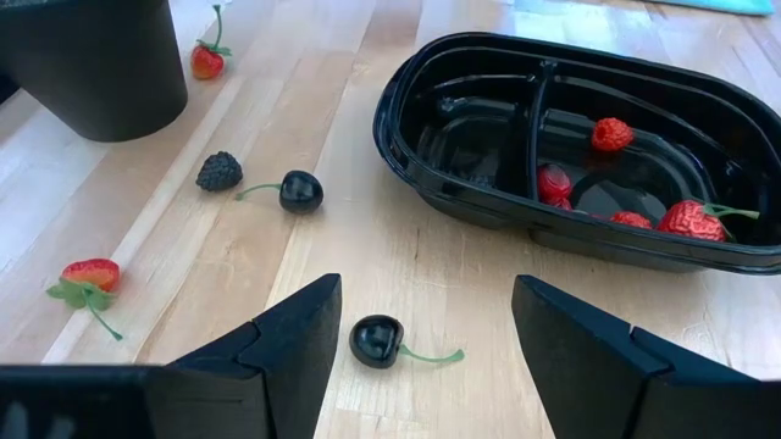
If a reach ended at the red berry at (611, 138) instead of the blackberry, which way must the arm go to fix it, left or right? left
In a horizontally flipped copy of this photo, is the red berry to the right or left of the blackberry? left
